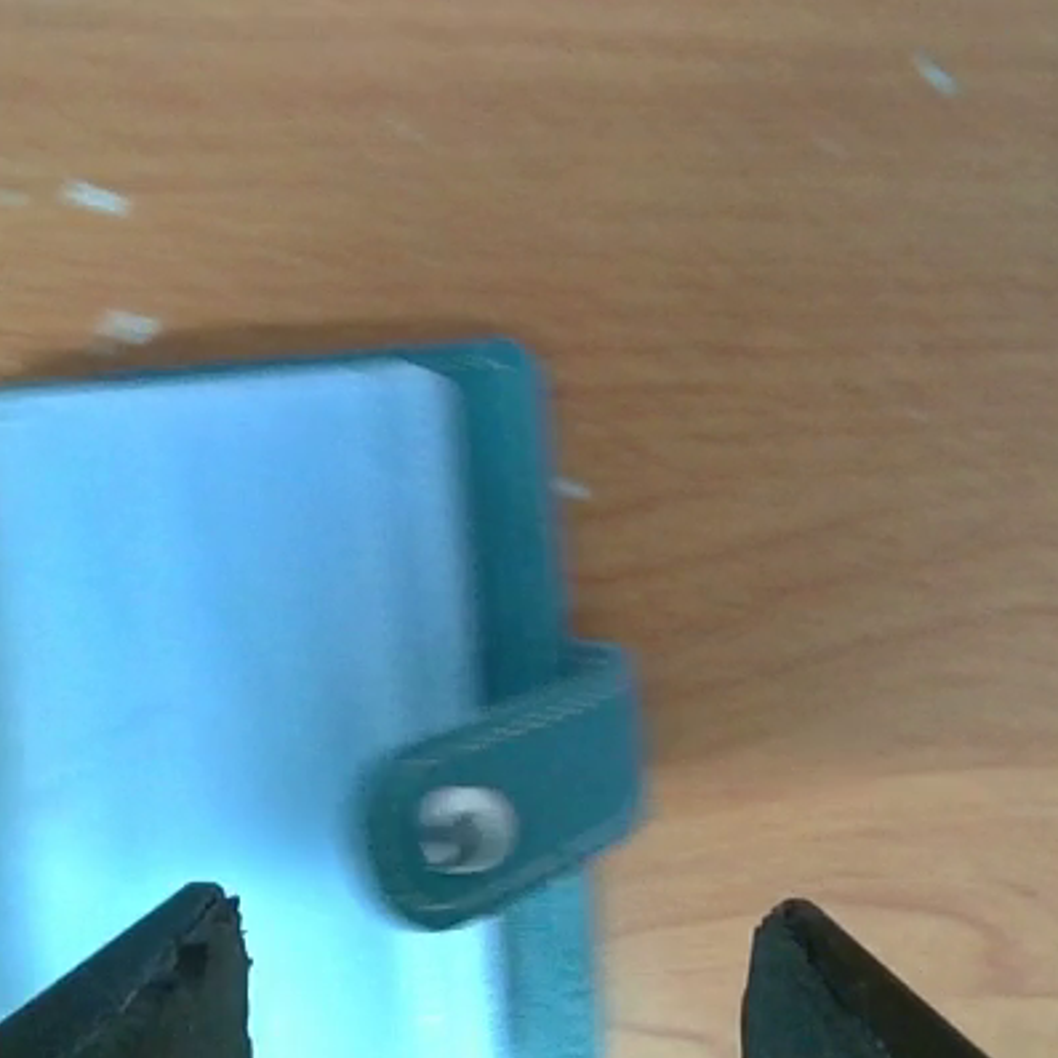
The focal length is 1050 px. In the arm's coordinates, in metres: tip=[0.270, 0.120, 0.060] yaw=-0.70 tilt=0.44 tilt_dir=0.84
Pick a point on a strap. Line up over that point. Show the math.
Strap: pixel (507, 800)
Where the gripper would land: (506, 882)
Error right in the image ≈ 0.001 m
Error up in the image ≈ 0.008 m
Image right, in the arm's axes = (cos(yaw), sin(yaw)) = (cos(-0.70), sin(-0.70)) = (0.765, -0.644)
Image up, in the arm's axes = (-sin(yaw), cos(yaw)) = (0.644, 0.765)
Move = error right × image right + error up × image up = 0.001 × (0.765, -0.644) + 0.008 × (0.644, 0.765) = (0.006, 0.005) m
Target = tip + move = (0.270, 0.120) + (0.006, 0.005) = (0.276, 0.125) m
Length of the move = √(0.006² + 0.005²) = 0.008 m
Lined up to begin with (within 0.02 m)? 0.008 < 0.02, so yes
